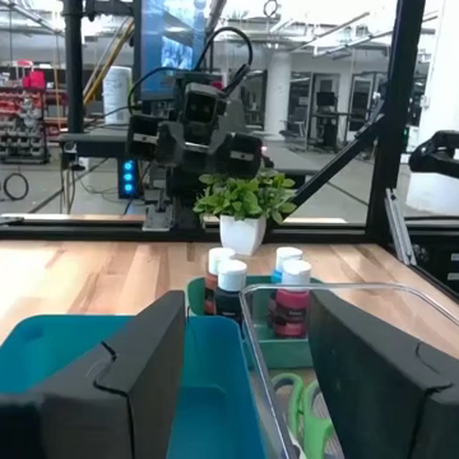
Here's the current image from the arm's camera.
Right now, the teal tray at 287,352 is 29.7 cm from the gripper tips.
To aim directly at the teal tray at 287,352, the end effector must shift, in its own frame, down.
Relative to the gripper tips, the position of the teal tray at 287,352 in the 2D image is lower.
